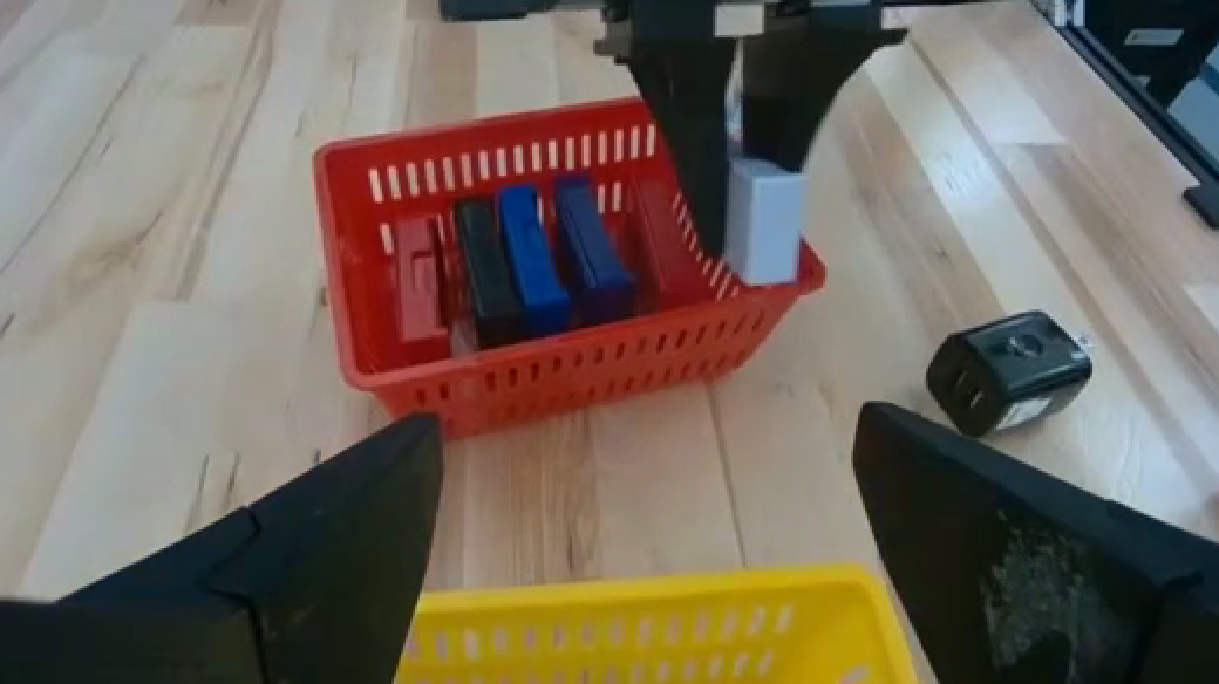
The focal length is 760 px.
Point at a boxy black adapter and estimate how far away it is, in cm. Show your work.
Position in the image: (1009, 373)
Edges: (994, 324), (1024, 422)
Apparent size = √((1024 − 994)² + (422 − 324)²) = 102 px
Actual size ≈ 3.5 cm
Depth = focal length × actual size / apparent size = 760 × 3.5 / 102 = 26.1 cm
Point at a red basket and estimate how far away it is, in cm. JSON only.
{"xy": [392, 176], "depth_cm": 28.7}
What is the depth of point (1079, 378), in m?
0.258
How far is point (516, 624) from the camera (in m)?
0.176
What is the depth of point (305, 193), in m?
0.345
